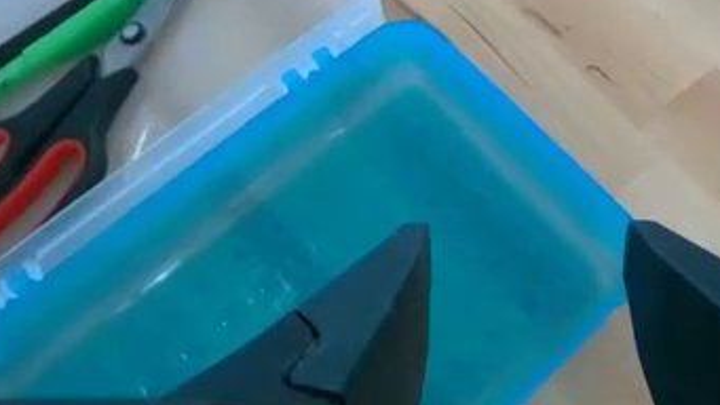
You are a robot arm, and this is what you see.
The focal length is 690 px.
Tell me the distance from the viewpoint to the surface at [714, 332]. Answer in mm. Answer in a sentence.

The surface at [714, 332] appears at a camera distance of 73 millimeters.

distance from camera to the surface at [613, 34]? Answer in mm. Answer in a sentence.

Along the camera's viewing axis, the surface at [613, 34] is 267 millimeters out.

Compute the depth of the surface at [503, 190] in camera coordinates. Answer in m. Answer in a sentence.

The surface at [503, 190] lies at roughly 0.254 meters from the camera.

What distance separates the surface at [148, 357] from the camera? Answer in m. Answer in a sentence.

From the viewpoint of this photo, the surface at [148, 357] is 0.262 meters away.

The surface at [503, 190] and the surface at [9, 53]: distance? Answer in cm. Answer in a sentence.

The vector from the surface at [503, 190] to the surface at [9, 53] has a length of 21.9 centimeters.

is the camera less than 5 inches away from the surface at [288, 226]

no

